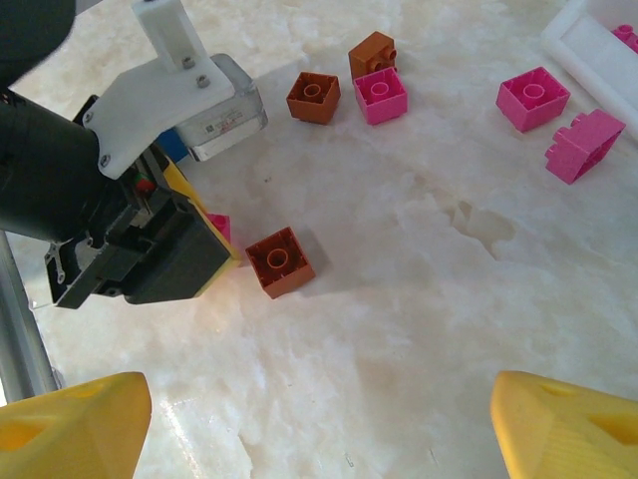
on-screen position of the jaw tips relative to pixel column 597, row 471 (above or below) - Above
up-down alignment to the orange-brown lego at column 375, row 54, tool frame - 0.073 m up
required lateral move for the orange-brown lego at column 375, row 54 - Right
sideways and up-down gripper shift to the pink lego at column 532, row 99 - 0.143 m to the right, 0.046 m up
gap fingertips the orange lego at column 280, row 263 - 0.162 m
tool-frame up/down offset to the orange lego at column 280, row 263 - 0.049 m down
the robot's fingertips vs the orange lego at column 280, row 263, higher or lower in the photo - Lower
